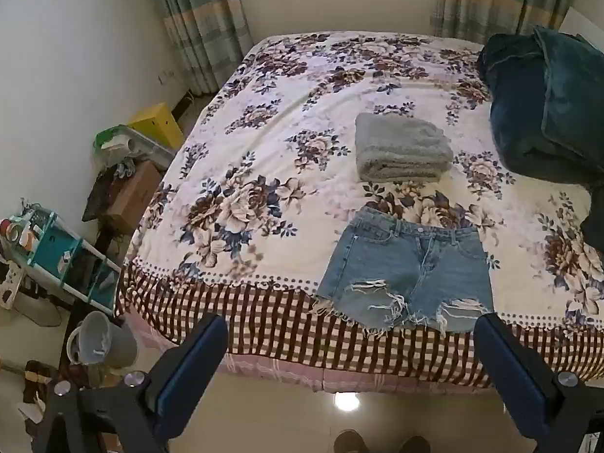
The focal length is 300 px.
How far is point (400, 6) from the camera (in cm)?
152.0
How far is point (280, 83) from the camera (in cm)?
128.0
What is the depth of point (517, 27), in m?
1.379
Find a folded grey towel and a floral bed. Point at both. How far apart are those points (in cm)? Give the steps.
Folded grey towel: pixel (400, 147), depth ≈ 88.5 cm
Floral bed: pixel (269, 170), depth ≈ 97.8 cm
Gap across the image ≈ 43.3 cm
Depth gap = 97.8 − 88.5 = 9.3 cm
Straight-line distance = √(gap across the image² + depth gap²) = √(43.3² + 9.3²) = 44.3 cm
